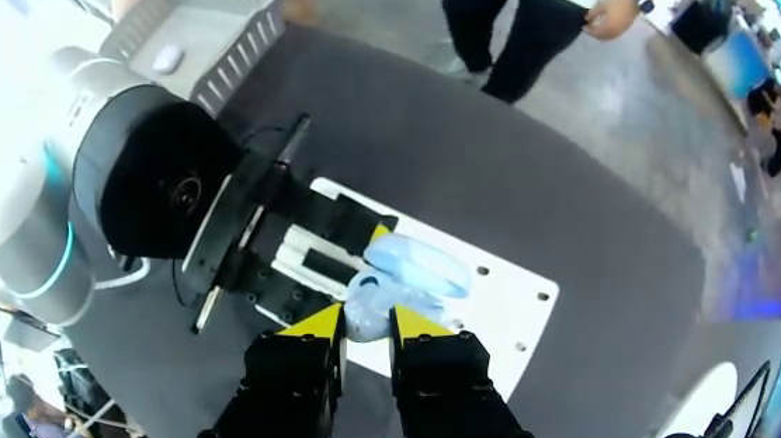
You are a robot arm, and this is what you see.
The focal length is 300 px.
The breadth of the lid at pixel (415, 263) is about 2cm.
From where the picture was taken, the lid at pixel (415, 263) is about 12cm away.
From one end to the other, the lid at pixel (415, 263) is roughly 5cm.
